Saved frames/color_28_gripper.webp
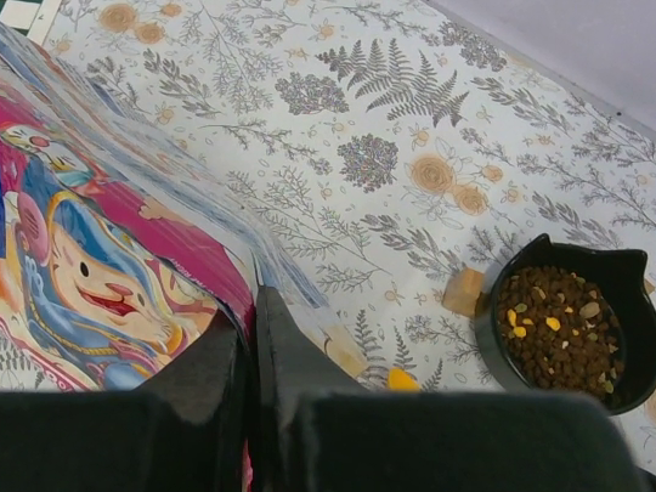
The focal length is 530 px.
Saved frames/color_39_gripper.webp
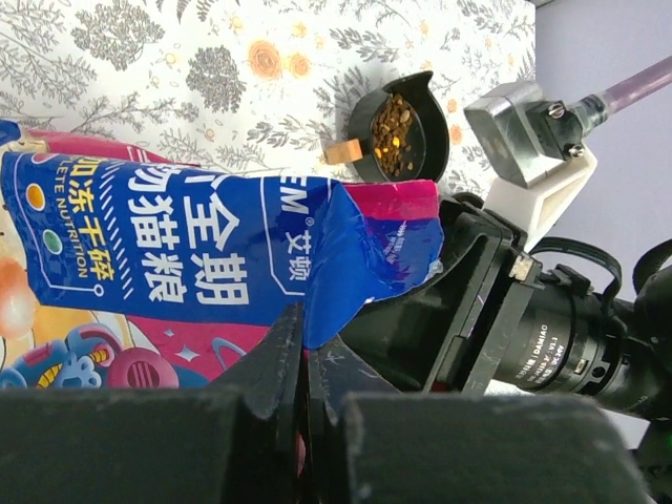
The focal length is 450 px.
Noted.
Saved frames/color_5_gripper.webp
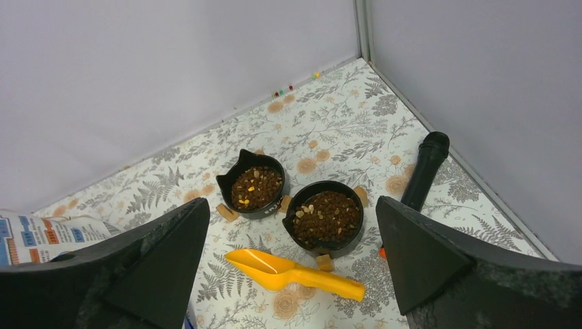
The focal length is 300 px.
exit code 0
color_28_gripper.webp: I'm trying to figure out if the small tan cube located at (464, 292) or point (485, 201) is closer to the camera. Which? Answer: the small tan cube located at (464, 292)
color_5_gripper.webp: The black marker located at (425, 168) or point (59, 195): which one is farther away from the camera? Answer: point (59, 195)
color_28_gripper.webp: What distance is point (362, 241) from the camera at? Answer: 466 mm
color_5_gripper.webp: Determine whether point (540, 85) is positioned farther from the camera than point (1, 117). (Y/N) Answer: N
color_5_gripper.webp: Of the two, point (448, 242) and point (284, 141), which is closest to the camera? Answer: point (448, 242)
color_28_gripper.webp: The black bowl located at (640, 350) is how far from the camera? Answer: 425 mm
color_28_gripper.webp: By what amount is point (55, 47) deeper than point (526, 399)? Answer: 459 mm
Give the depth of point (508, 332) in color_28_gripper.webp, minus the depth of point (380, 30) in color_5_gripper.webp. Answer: -232 mm
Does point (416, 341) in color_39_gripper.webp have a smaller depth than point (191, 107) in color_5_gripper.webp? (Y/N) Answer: Y
